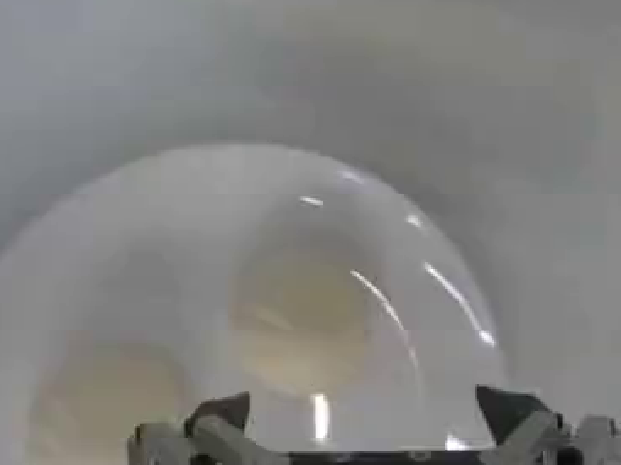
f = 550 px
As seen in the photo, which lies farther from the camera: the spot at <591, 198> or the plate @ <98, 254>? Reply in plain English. Comparing the spot at <591, 198> with the plate @ <98, 254>, the object at greater depth is the spot at <591, 198>.
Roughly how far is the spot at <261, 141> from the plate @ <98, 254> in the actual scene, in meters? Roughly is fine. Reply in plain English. The vector from the spot at <261, 141> to the plate @ <98, 254> has a length of 0.11 m.
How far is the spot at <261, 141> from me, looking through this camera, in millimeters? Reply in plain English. The distance from the camera to the spot at <261, 141> is 319 mm.
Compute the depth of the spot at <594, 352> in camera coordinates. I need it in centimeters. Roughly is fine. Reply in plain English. The depth of the spot at <594, 352> is 37 cm.
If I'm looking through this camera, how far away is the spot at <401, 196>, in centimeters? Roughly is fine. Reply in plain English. Seen from the camera, the spot at <401, 196> lies at a depth of 30 cm.
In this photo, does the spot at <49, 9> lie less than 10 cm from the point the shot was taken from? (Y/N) N
